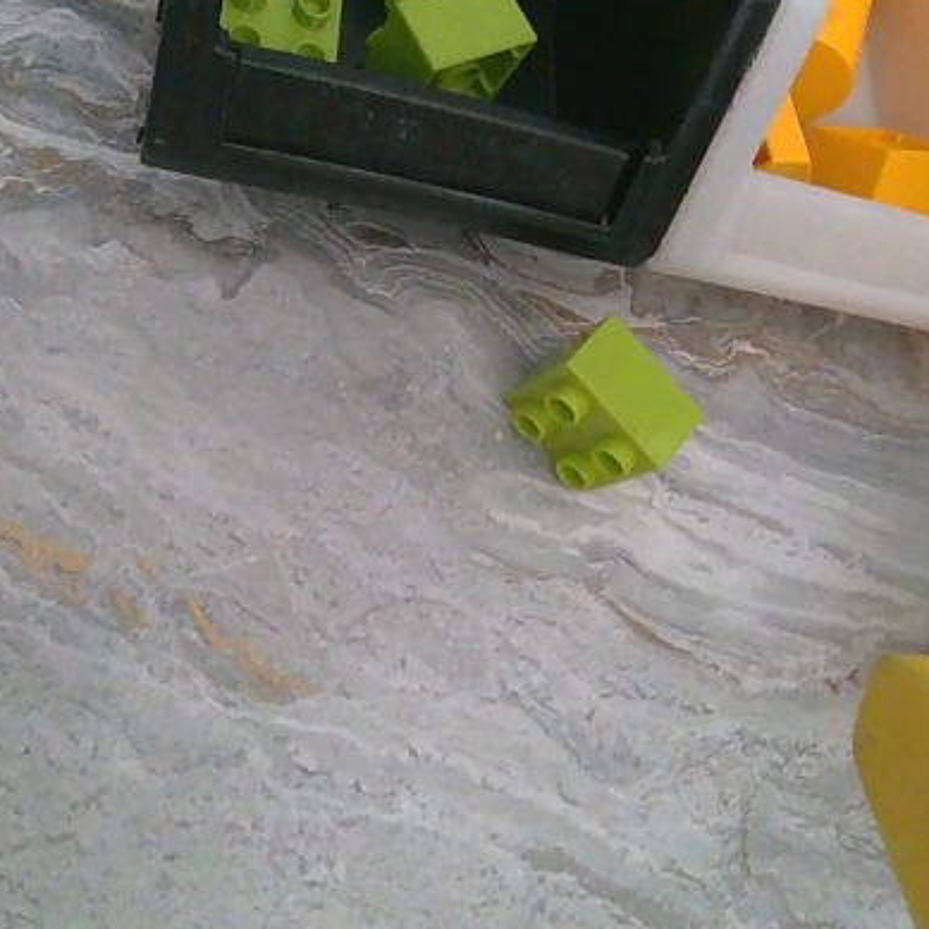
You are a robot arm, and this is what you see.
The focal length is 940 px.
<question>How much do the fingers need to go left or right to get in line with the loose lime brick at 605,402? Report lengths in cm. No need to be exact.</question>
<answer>right 5 centimetres</answer>
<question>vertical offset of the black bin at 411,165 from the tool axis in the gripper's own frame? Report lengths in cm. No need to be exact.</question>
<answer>up 2 centimetres</answer>
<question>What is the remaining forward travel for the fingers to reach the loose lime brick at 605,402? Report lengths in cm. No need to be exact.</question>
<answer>11 centimetres</answer>
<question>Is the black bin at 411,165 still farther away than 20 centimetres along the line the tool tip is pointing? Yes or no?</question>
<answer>no</answer>
